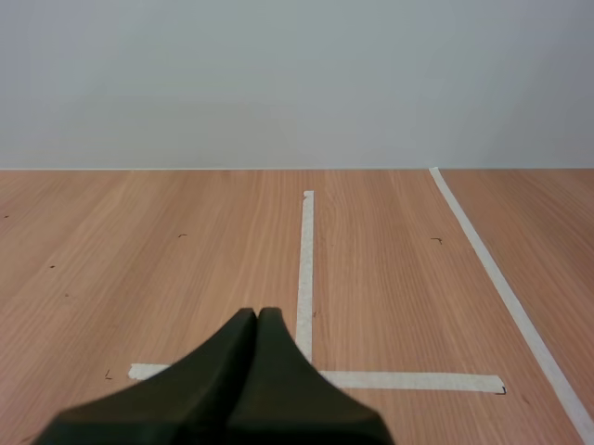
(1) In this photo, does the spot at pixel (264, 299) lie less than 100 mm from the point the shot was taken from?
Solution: no
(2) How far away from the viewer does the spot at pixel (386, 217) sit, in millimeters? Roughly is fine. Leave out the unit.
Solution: 385
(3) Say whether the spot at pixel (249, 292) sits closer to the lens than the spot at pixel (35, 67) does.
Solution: yes
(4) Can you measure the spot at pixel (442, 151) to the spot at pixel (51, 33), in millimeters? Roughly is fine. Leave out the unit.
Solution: 476
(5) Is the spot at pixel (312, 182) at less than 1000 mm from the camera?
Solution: yes
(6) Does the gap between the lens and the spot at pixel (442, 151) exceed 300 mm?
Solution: yes
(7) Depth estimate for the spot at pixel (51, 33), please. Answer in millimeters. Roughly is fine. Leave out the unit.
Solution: 393
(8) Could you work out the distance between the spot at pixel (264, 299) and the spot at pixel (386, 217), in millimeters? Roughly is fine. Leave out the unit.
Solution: 168
